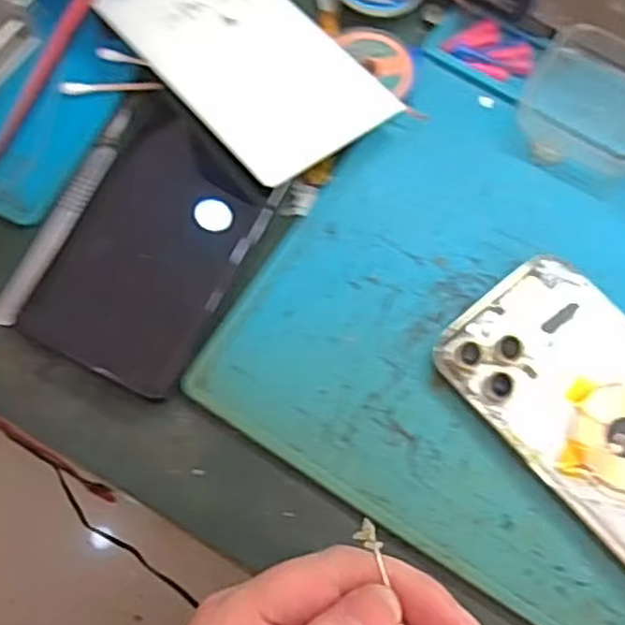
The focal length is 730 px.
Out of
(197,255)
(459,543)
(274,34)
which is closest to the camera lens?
(459,543)

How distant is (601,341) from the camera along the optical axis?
1.055 feet

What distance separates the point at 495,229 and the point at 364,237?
2.41 inches

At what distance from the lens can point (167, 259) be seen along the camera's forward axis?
0.321 metres

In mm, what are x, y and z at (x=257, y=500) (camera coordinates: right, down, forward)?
(-23, 78, 291)

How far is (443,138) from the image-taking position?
0.358 meters

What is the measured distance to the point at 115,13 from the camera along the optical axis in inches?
13.36

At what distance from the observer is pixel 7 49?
1.126 ft

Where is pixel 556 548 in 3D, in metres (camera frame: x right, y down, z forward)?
(0.097, 0.096, 0.295)

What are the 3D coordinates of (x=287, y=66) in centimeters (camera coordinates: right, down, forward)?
(-1.3, -11.3, 34.9)

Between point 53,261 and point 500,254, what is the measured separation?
0.657 feet

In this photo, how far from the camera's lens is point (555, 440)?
0.304 m

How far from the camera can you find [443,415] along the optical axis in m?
0.311

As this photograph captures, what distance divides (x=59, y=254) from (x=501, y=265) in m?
0.198

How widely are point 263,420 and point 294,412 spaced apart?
1.4cm

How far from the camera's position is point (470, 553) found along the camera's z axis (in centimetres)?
29.0

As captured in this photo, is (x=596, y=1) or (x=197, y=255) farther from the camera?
(x=596, y=1)

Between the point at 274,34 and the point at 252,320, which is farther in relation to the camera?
the point at 274,34

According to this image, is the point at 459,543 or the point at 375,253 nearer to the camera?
the point at 459,543

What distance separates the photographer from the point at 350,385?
312 mm

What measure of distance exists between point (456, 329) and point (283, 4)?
0.182m

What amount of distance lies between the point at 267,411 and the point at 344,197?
107 millimetres

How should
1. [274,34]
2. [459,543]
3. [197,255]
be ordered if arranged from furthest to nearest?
[274,34], [197,255], [459,543]
